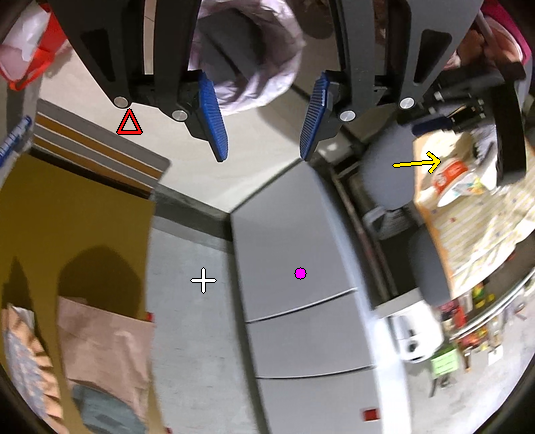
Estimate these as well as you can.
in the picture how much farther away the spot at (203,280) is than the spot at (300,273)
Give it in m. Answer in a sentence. Relative to the camera, the spot at (203,280) is deeper than the spot at (300,273) by 0.159 m.
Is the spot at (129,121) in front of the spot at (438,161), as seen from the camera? no
